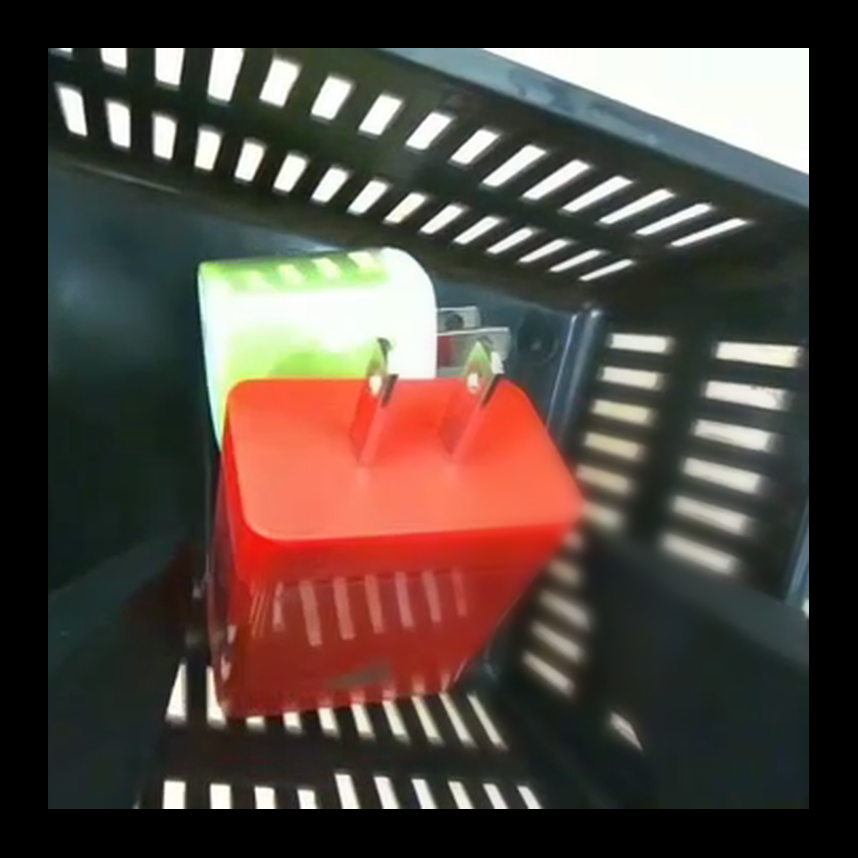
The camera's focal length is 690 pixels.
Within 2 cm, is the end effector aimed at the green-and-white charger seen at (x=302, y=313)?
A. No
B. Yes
A
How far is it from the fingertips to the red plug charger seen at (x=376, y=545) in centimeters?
2.8 cm
